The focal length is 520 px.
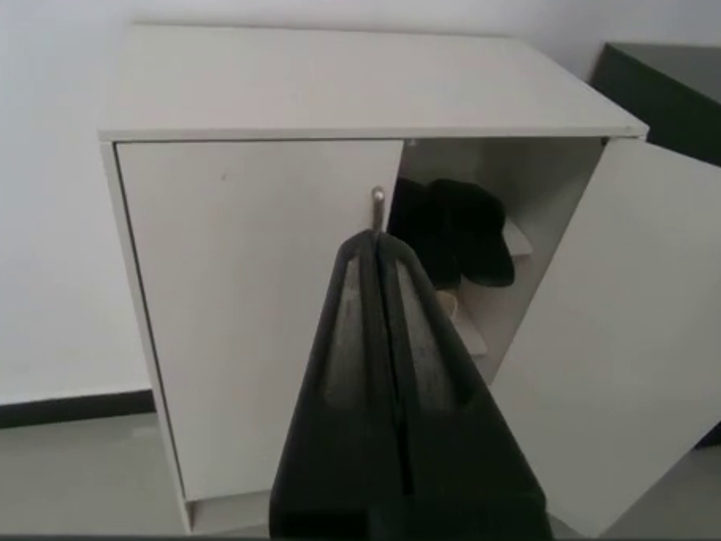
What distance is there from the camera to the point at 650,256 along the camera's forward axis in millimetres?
556

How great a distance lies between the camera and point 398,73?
0.53 meters

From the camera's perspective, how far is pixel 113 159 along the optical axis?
1.225 ft

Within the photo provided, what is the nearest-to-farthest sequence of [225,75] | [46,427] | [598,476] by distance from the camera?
1. [225,75]
2. [598,476]
3. [46,427]

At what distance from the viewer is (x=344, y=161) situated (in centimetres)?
43.8

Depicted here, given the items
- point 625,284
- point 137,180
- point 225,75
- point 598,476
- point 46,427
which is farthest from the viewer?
point 46,427

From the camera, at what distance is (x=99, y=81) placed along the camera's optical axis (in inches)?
23.39

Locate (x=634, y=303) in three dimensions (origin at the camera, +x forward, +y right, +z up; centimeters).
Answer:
(59.1, 30.3, -3.7)

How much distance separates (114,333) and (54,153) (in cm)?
33.5

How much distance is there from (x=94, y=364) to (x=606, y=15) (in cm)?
96.2

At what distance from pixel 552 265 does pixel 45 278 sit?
71.1 cm

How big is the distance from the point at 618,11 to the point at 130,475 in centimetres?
106.8

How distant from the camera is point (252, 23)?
1.976ft

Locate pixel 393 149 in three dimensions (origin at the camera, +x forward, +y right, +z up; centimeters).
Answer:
(44.5, 2.7, 10.3)

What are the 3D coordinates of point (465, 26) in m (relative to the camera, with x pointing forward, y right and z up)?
(0.671, 0.133, 0.314)

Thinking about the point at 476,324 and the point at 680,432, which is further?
the point at 476,324

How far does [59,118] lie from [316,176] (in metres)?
0.39

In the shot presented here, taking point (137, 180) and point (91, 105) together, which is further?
point (91, 105)

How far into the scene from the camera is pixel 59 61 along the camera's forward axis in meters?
0.57

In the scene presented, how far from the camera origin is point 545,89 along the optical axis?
547mm

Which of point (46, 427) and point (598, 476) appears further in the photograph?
point (46, 427)

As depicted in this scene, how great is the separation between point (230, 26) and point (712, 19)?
0.68 metres

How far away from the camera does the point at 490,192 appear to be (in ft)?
2.32
